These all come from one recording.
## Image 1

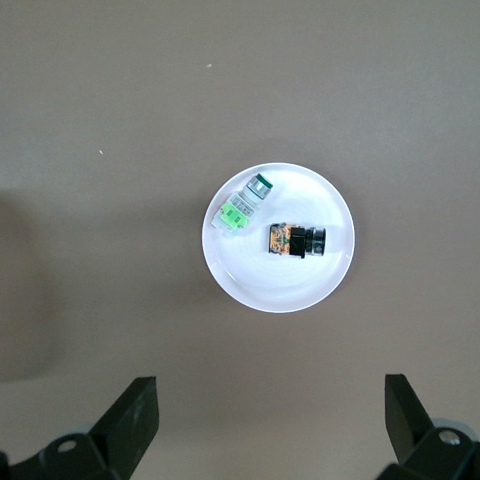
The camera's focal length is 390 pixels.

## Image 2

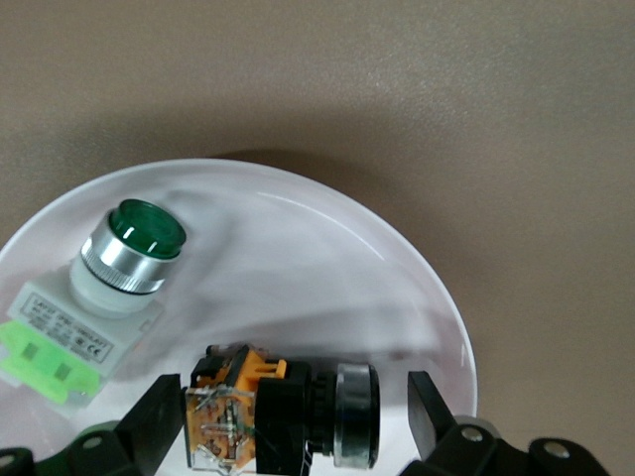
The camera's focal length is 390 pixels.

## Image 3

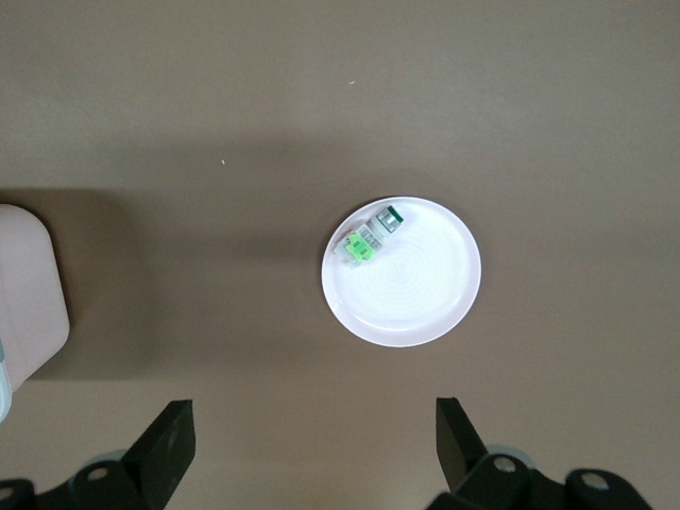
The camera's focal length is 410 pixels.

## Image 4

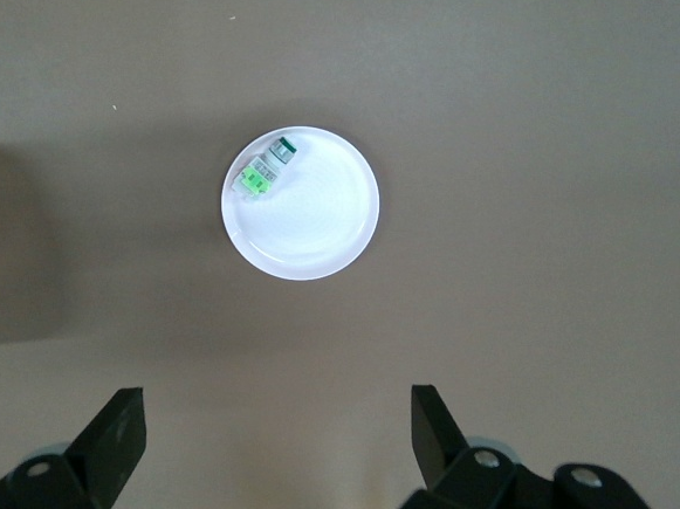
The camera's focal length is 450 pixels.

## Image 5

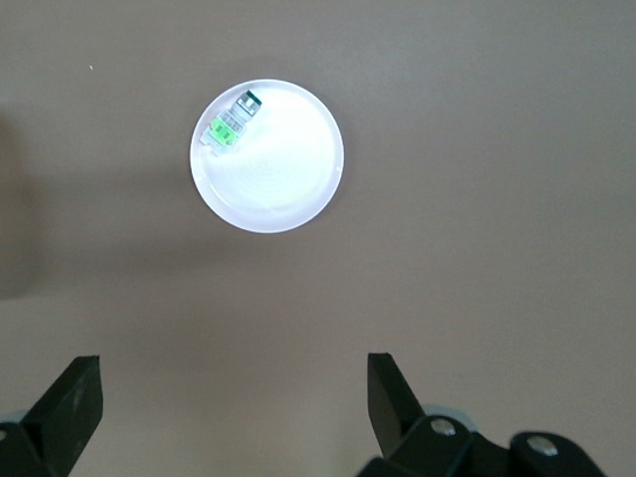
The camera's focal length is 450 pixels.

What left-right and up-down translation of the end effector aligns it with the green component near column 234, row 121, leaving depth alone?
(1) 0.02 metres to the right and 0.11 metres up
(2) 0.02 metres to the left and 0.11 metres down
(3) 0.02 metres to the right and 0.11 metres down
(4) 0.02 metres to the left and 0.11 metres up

4

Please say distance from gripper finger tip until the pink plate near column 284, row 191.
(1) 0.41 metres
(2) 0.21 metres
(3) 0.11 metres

1

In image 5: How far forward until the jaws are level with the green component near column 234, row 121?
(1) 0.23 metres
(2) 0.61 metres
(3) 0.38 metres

3

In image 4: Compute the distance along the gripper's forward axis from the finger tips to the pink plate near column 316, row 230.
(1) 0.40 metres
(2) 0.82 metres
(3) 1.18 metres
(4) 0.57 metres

1

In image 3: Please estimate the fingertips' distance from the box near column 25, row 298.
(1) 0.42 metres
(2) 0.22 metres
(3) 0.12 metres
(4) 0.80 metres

1

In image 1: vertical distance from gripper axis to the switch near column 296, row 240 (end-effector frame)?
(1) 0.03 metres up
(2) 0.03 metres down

1

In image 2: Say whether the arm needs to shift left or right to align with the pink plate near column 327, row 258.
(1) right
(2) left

1

